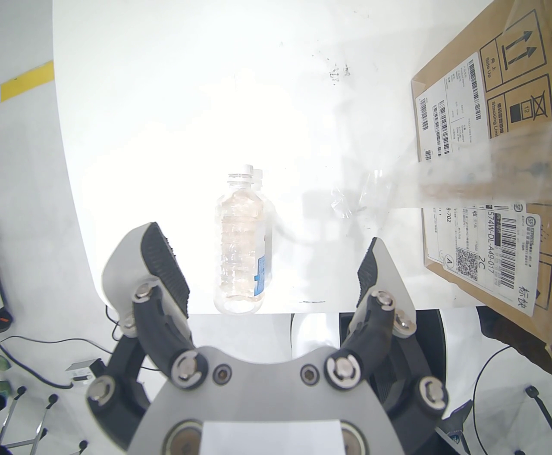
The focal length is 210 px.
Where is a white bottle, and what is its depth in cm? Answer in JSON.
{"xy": [240, 210], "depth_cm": 25.6}
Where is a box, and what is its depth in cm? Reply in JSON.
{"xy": [487, 236], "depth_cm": 16.6}
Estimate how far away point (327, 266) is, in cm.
28.9
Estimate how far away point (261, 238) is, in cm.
25.4
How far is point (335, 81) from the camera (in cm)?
24.3
